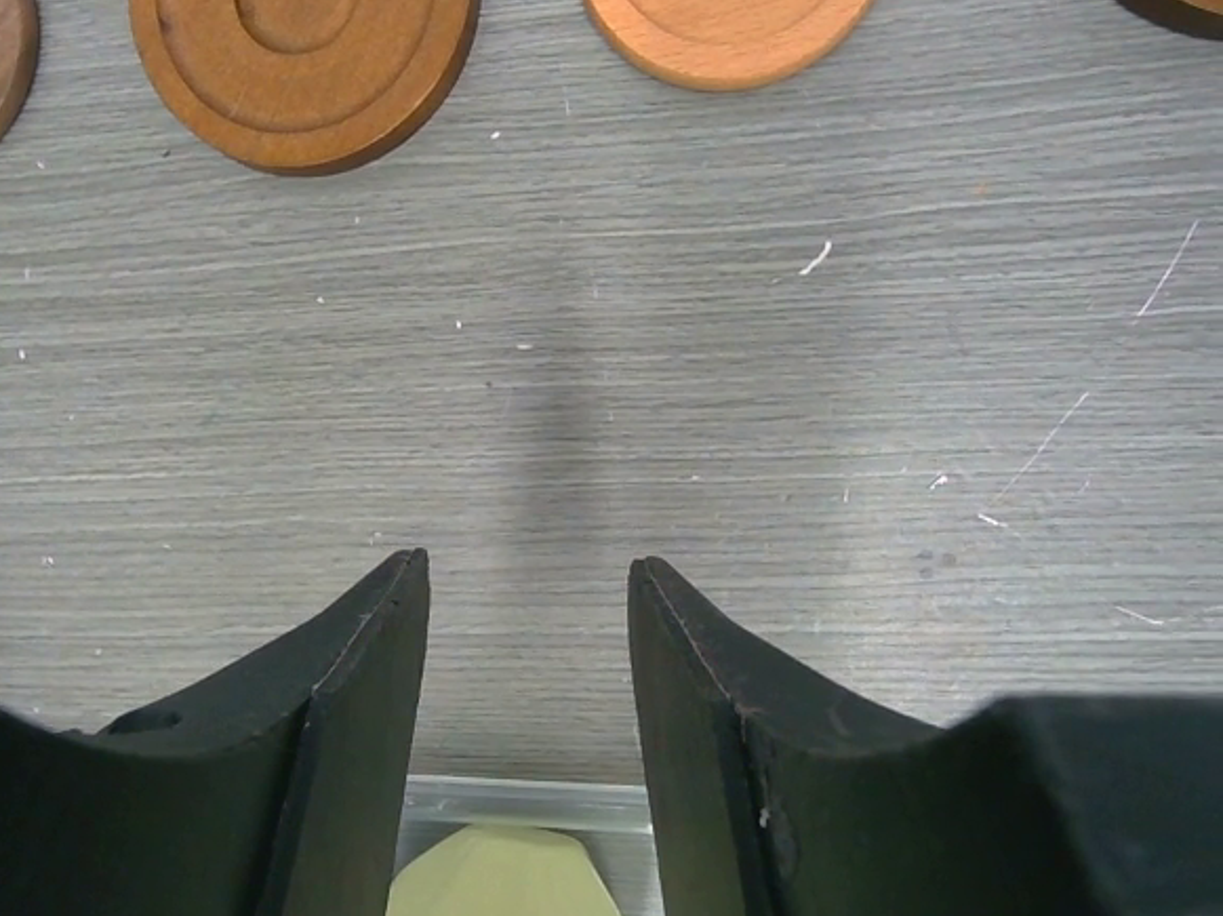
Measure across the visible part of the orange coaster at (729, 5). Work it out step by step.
Actual size ≈ 7.1 cm
Edge pixels: (596, 24), (855, 24)
Size in the image = 855 - 596 = 259 px
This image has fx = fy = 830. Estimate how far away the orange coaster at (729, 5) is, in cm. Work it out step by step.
Distance = focal length · actual size / size in the image = 830 · 7.1 / 259 = 22.8 cm
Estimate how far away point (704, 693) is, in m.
0.08
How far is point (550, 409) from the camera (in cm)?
25.1
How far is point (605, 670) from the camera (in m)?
0.25
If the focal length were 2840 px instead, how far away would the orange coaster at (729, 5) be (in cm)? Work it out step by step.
Distance = focal length · actual size / size in the image = 2840 · 7.1 / 259 = 77.9 cm
